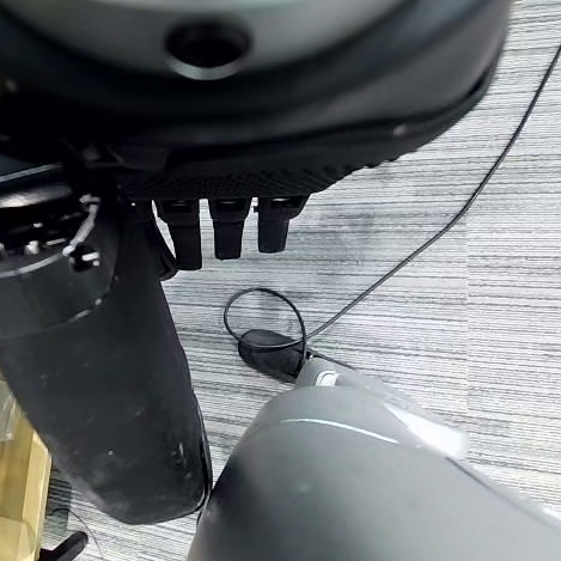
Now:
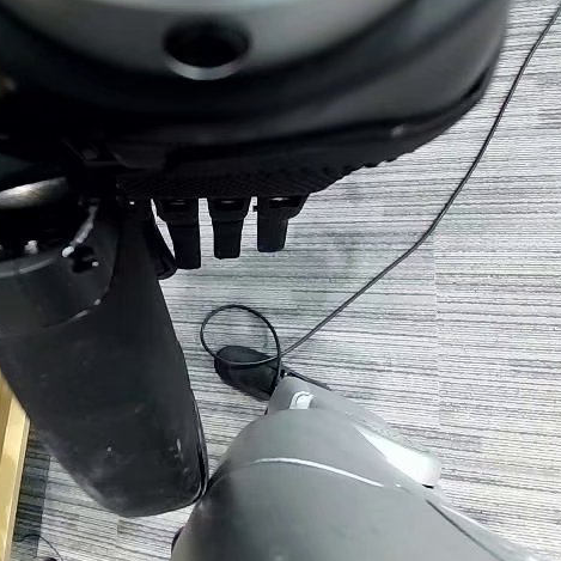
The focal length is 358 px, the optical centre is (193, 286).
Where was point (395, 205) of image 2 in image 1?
[427, 184]
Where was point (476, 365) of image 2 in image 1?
[507, 349]
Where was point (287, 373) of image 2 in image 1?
[313, 355]
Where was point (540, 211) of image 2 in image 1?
out of view
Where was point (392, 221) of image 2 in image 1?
[424, 202]
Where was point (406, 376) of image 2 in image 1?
[434, 360]
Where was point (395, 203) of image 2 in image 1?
[427, 183]
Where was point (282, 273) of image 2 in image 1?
[308, 256]
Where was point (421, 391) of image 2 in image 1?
[449, 376]
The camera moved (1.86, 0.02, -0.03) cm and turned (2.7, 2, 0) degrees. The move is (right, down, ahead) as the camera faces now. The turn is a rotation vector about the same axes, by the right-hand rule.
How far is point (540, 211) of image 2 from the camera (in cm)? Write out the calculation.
Same point in image 1: out of view, so can't triangulate
Depth ≈ 52.7 cm
